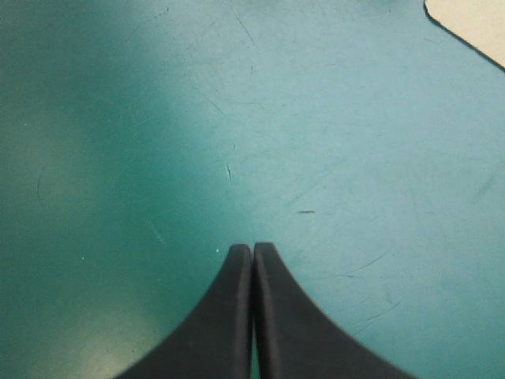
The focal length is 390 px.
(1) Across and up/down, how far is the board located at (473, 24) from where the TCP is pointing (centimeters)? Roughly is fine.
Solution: right by 14 centimetres, then up by 7 centimetres
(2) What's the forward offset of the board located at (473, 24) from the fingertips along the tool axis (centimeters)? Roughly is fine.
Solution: 16 centimetres
